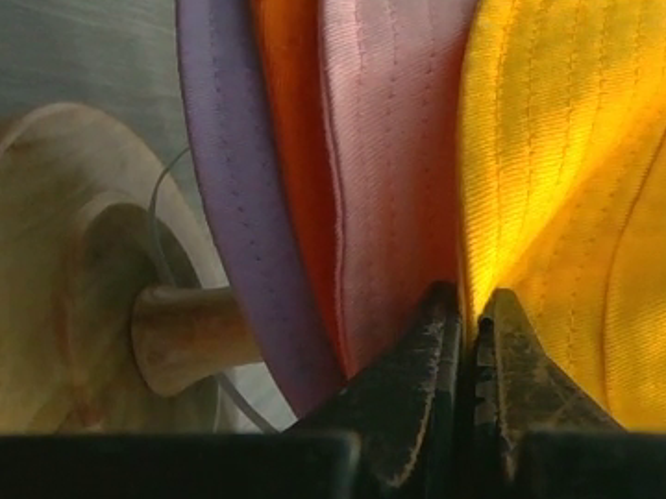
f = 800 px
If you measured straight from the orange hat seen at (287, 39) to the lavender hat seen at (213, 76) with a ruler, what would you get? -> It comes to 0.015 metres.
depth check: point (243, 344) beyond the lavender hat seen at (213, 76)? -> Yes
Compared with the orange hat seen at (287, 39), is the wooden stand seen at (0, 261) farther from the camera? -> Yes
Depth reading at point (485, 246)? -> That's 0.131 metres.
